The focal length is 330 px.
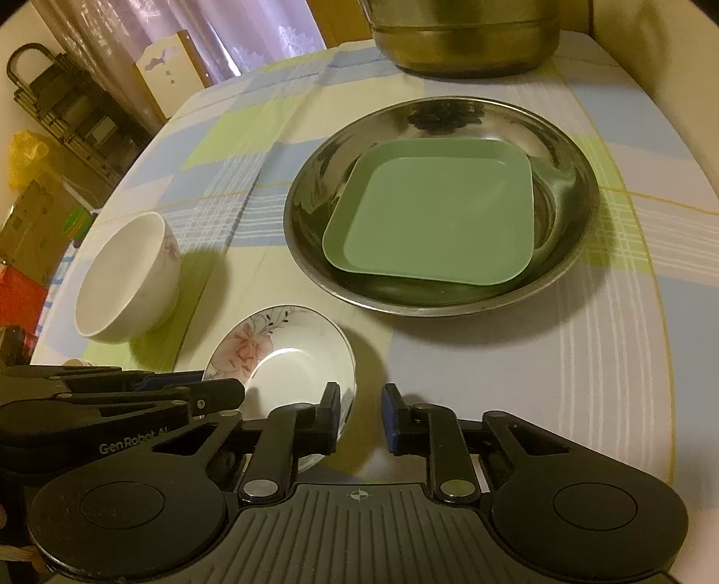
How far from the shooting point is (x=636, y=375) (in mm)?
137

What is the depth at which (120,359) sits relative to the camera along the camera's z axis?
268 mm

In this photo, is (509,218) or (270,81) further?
(270,81)

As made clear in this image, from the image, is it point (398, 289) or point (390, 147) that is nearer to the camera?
point (398, 289)

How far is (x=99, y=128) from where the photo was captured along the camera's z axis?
1487 mm

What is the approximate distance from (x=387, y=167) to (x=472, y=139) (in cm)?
7.5

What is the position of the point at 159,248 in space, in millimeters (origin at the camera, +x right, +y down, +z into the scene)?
(-149, -47, 218)

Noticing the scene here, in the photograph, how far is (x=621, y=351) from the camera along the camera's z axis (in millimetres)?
146

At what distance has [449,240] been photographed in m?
0.209

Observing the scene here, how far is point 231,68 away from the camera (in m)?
1.283

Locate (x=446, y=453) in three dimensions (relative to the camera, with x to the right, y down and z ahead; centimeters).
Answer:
(2.0, 3.2, 7.0)

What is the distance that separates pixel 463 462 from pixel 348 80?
1.581ft

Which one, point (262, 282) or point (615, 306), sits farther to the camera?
point (262, 282)

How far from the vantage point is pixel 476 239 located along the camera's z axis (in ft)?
0.665

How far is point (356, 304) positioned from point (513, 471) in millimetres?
121

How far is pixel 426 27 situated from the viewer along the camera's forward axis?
0.260 m

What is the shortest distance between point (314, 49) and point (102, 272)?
1.508 meters

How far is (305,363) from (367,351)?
3.7 cm

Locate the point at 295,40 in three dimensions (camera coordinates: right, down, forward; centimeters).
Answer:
(-28.6, -124.1, 114.9)

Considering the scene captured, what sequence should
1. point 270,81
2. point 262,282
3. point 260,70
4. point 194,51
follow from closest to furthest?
point 262,282, point 270,81, point 260,70, point 194,51

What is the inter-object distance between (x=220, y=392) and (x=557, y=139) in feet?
0.908

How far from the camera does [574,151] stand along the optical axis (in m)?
0.174

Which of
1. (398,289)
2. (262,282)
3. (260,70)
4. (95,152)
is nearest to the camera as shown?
(398,289)
